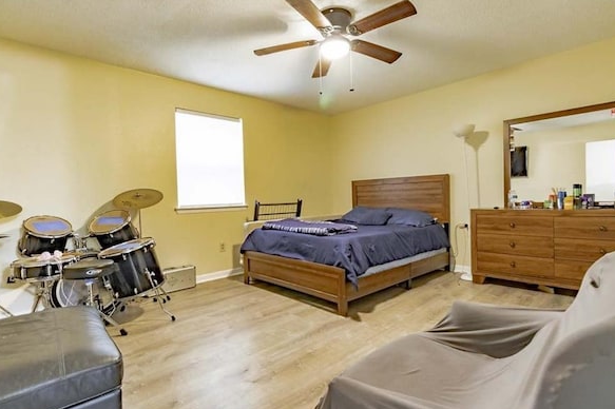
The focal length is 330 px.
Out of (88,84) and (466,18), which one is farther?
(88,84)

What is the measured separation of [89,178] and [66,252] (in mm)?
855

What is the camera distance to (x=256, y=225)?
14.3 feet

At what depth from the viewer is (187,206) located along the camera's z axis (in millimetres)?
4123

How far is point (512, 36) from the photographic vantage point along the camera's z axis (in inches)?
120

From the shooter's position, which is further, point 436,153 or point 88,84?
point 436,153

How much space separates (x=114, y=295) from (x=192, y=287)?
123 centimetres

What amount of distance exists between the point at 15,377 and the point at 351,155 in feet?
16.8

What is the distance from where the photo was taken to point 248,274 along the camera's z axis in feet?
13.2

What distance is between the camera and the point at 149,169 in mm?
3806

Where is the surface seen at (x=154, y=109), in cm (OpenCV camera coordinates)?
(-179, -111, 383)

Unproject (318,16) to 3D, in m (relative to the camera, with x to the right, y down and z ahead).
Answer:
(0.07, -1.29, 2.26)

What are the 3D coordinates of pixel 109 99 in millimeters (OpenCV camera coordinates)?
(-2112, -1116, 3493)

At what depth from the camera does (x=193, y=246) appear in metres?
4.12

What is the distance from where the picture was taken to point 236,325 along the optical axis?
275 cm

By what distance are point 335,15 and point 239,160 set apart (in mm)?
2542

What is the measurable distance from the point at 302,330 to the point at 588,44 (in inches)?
156

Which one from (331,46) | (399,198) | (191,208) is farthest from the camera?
(399,198)

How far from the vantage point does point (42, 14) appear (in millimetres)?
2534

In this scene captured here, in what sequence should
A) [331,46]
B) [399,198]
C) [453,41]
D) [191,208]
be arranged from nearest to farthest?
1. [331,46]
2. [453,41]
3. [191,208]
4. [399,198]

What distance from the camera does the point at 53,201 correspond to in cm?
316

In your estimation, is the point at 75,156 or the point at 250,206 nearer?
the point at 75,156

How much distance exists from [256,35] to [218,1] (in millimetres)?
553
